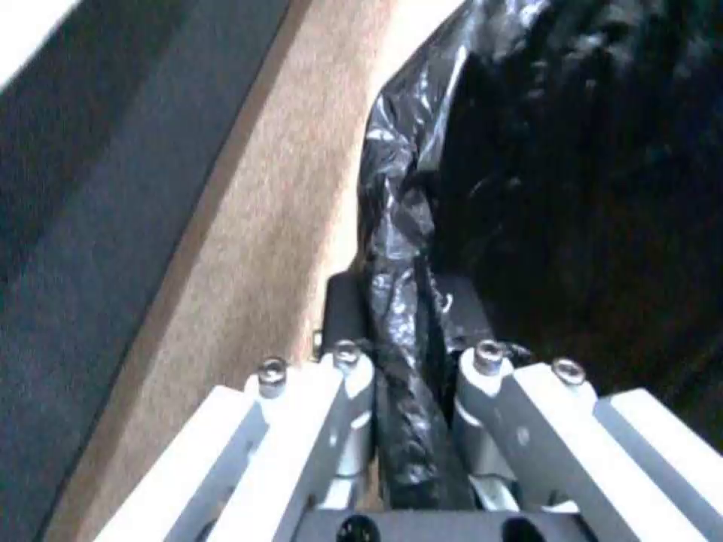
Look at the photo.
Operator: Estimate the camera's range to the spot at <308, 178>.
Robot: 47.2 cm
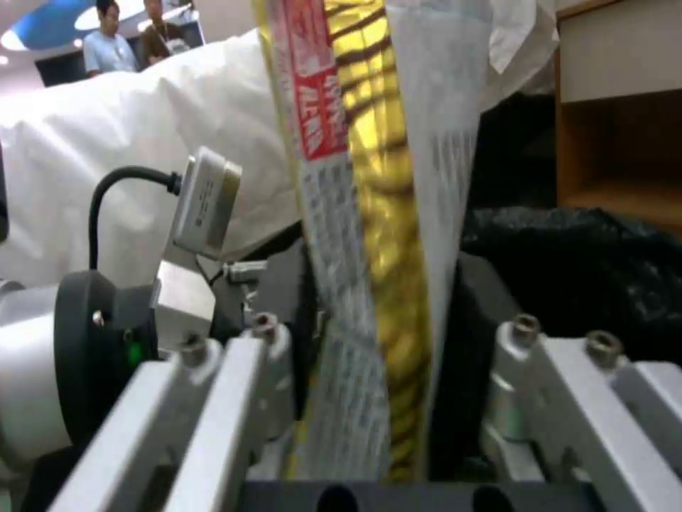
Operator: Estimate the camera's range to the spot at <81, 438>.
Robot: 17.1 cm
